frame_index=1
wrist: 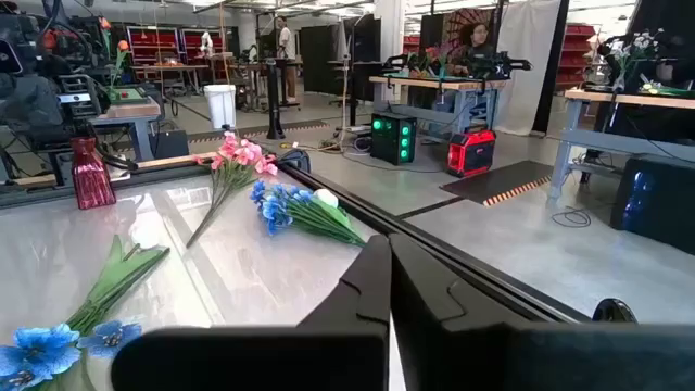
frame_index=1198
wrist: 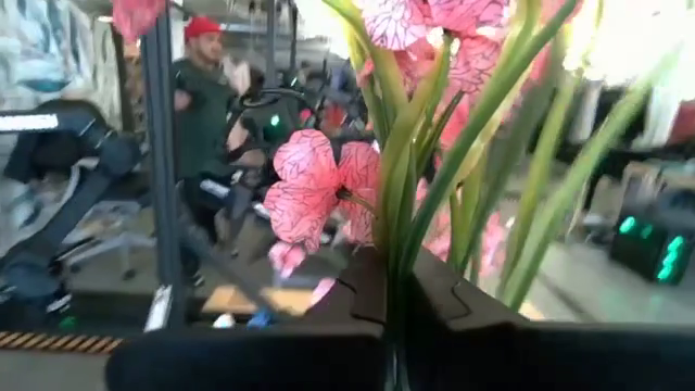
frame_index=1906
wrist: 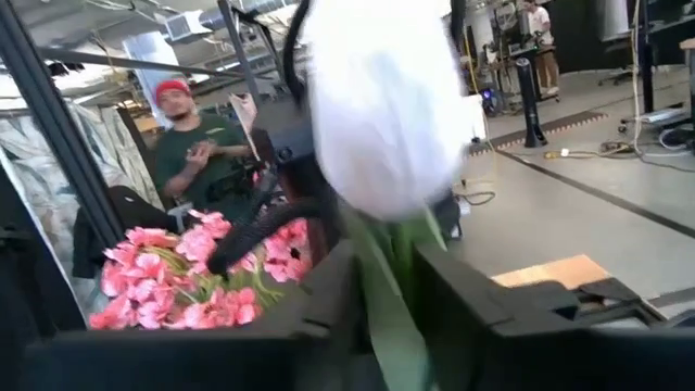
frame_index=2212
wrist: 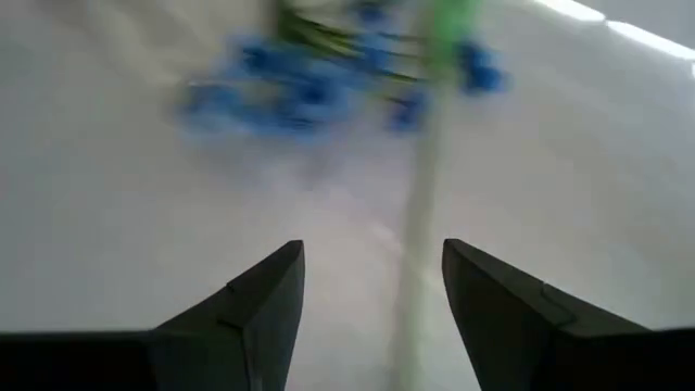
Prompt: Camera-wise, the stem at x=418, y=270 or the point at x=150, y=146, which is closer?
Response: The stem at x=418, y=270

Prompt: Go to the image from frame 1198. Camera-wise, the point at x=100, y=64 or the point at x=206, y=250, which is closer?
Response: The point at x=206, y=250

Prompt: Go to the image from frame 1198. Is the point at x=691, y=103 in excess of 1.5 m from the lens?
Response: Yes

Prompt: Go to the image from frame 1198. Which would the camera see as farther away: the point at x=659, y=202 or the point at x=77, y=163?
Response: The point at x=659, y=202

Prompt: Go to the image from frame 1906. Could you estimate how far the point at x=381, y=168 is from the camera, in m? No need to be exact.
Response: ~0.1 m

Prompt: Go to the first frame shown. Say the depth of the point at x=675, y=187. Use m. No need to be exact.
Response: ~2.1 m

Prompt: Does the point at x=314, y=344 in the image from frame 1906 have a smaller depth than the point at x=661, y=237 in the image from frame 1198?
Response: Yes

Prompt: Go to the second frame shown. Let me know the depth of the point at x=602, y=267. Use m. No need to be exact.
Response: ~3.1 m

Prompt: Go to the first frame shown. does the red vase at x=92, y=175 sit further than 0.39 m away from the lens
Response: Yes

